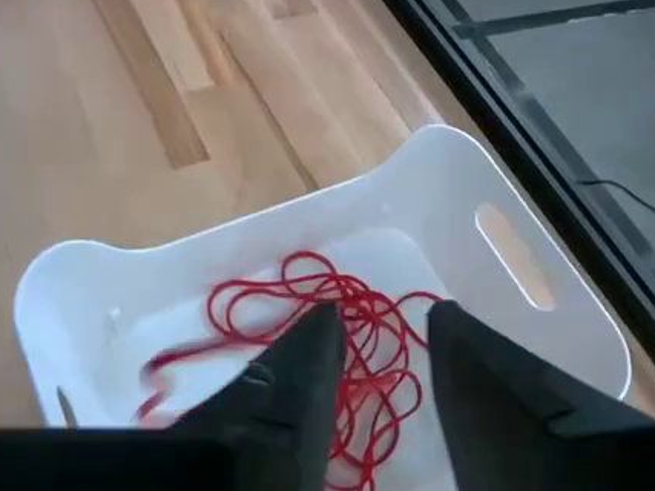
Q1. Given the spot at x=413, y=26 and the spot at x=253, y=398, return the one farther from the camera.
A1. My answer is the spot at x=413, y=26.

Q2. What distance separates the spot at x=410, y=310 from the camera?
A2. Maybe 26.6 centimetres.

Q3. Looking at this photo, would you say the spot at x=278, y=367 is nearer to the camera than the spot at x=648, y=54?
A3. Yes

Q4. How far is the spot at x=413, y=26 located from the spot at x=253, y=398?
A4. 37.2 centimetres or so.

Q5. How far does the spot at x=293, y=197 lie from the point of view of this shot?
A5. About 29.2 centimetres.

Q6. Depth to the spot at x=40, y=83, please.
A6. 29.3 centimetres.

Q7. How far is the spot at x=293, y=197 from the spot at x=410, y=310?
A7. About 9.3 centimetres, straight-line.

